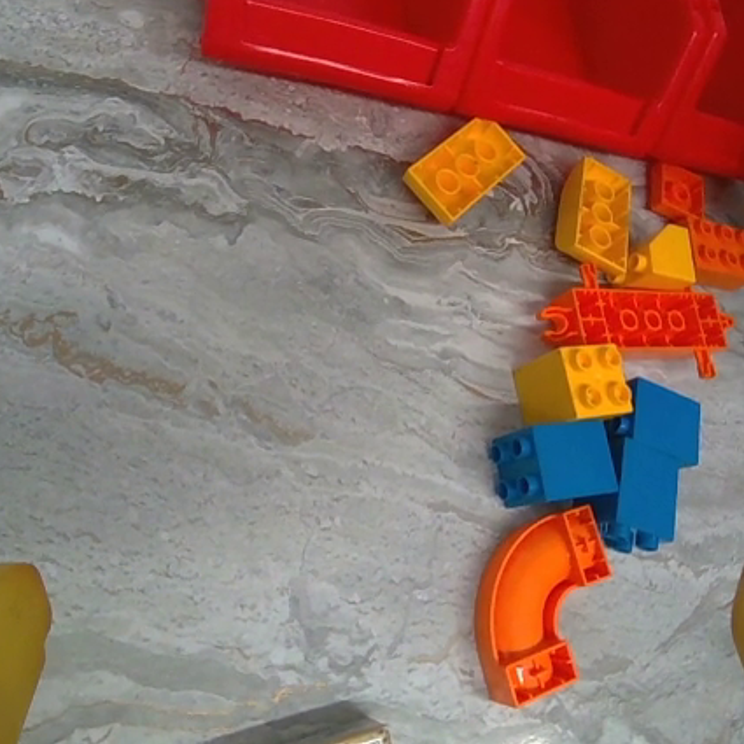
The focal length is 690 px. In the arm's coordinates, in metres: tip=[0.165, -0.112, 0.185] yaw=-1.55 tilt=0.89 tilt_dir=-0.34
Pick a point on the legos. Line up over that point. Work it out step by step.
Legos: pixel (638, 321)
Spot straight below the gripper: (194, 602)
Gap right in the image ≈ 0.203 m
Gap up in the image ≈ 0.133 m
Image right, in the arm's axes = (cos(yaw), sin(yaw)) = (cos(-1.55), sin(-1.55)) = (0.021, -1.000)
Image up, in the arm's axes = (-sin(yaw), cos(yaw)) = (1.000, 0.021)
Move = gap right * image right + gap up * image up = 0.203 * (0.021, -1.000) + 0.133 * (1.000, 0.021) = (0.137, -0.200) m
Target = tip + move = (0.165, -0.112) + (0.137, -0.200) = (0.302, -0.312) m
Length of the move = sqrt(0.137^2 + (-0.200)^2) = 0.242 m
Lined up already (within 0.02 m)? 0.242 >= 0.02, so no
